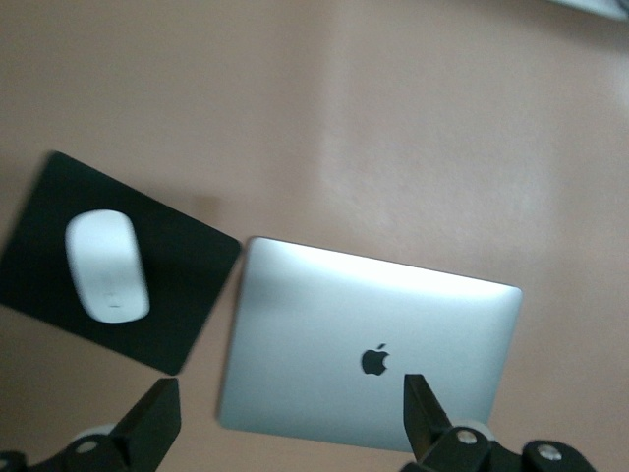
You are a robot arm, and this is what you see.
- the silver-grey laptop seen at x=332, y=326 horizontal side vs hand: right
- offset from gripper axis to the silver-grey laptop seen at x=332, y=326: right: 3 centimetres, down: 5 centimetres
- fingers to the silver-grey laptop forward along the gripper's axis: 24 centimetres
